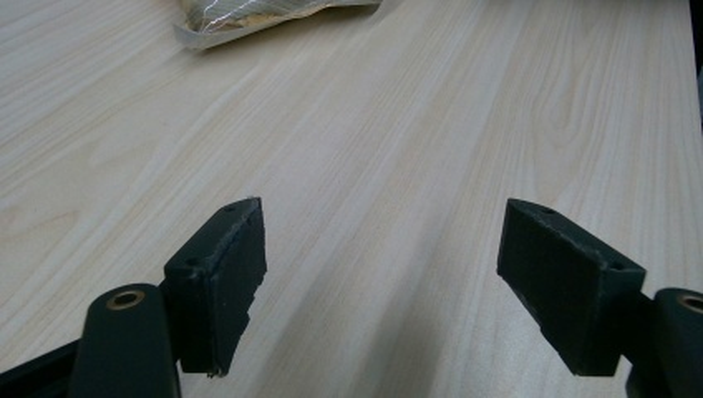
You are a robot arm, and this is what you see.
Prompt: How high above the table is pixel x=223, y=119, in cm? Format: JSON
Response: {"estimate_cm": 0.0}

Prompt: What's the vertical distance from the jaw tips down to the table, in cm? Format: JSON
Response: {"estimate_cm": 2.9}

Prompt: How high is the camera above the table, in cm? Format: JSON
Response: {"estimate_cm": 12.8}

